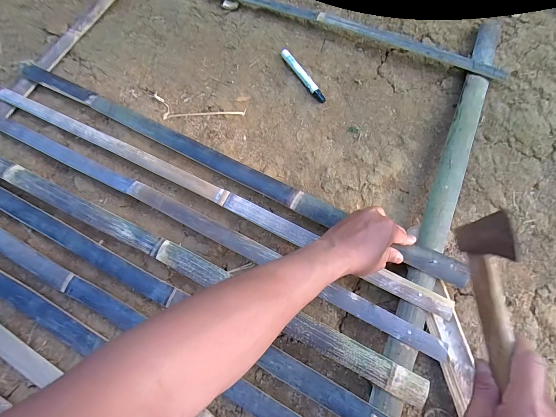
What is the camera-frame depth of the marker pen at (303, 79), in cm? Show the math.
Edges: (281, 49), (324, 102)
Real size parallel to the image plane ~ 13.4 cm
Size in the image = sqrt((324 - 281)**2 + (102 - 49)**2) = 68 px
Focal length ~ 290 px
Depth = focal length * real size / size in the image = 290 * 13.4 / 68 = 57.1 cm
